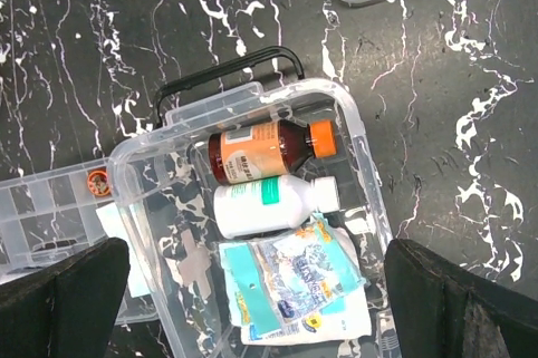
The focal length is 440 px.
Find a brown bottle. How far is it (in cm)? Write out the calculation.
Location: (270, 148)
Edge pixels: (210, 161), (333, 136)
Size in the image = √((333 - 210)² + (161 - 136)²) = 126 px
True size ≈ 10.0 cm
Depth = focal length · true size / size in the image = 440 · 10.0 / 126 = 34.9 cm
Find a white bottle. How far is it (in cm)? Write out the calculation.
Location: (268, 204)
Edge pixels: (214, 213), (338, 194)
Size in the image = √((338 - 214)² + (213 - 194)²) = 125 px
True size ≈ 10.1 cm
Depth = focal length · true size / size in the image = 440 · 10.1 / 125 = 35.6 cm
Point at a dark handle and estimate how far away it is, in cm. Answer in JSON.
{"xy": [272, 52], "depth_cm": 36.3}
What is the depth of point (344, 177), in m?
0.382
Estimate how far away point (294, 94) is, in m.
0.253
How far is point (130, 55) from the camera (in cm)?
39.0
